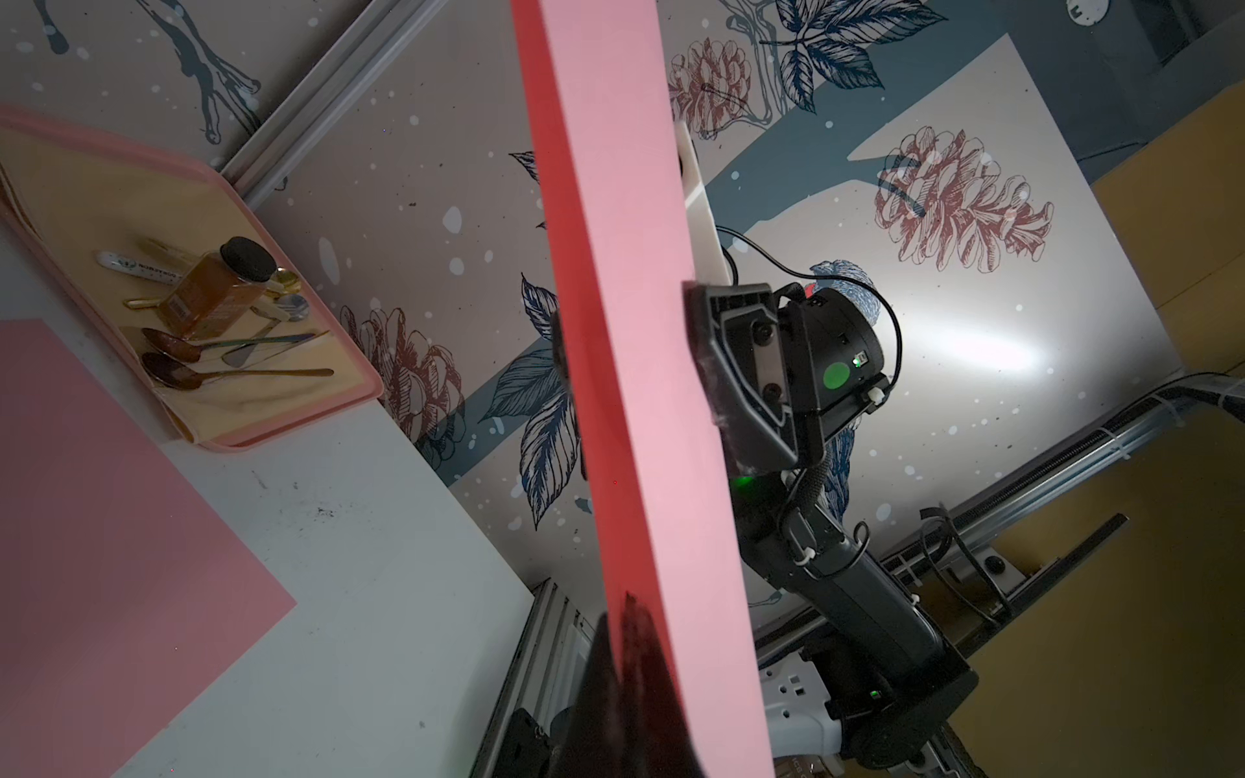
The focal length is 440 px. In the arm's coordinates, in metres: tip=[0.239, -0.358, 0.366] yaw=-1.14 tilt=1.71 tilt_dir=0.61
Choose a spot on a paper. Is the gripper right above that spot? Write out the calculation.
Paper: pixel (140, 598)
Spot straight below the gripper: below the picture
Error right in the picture: about -0.105 m
Error up in the picture: about 0.183 m
Picture right, in the arm's axes = (cos(yaw), sin(yaw)) = (cos(-1.14), sin(-1.14)) = (0.418, -0.909)
Picture up, in the arm's axes = (-sin(yaw), cos(yaw)) = (0.909, 0.418)
Move = error right * picture right + error up * picture up = -0.105 * (0.418, -0.909) + 0.183 * (0.909, 0.418) = (0.122, 0.172) m
New position = tip + move = (0.239, -0.358) + (0.122, 0.172) = (0.361, -0.186) m
Length of the move = sqrt(0.122^2 + 0.172^2) = 0.211 m
Lined up (within 0.02 m)? 0.211 >= 0.02, so no
